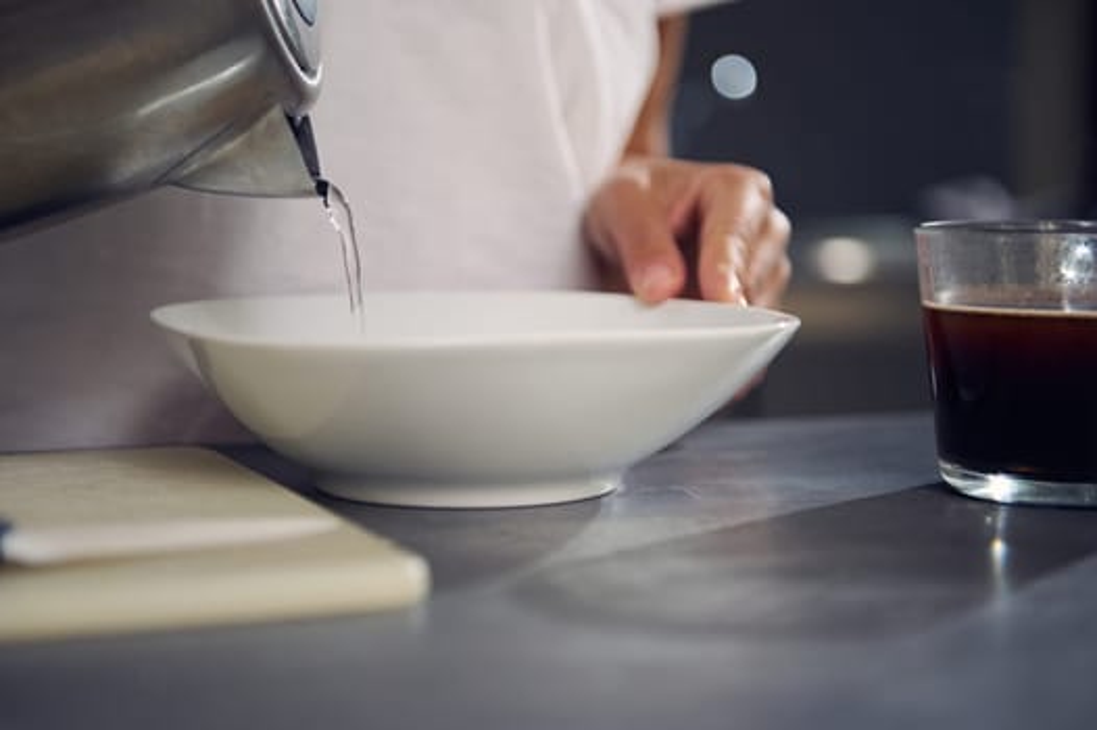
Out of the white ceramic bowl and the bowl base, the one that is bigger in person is the white ceramic bowl.
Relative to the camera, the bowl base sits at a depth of 77cm.
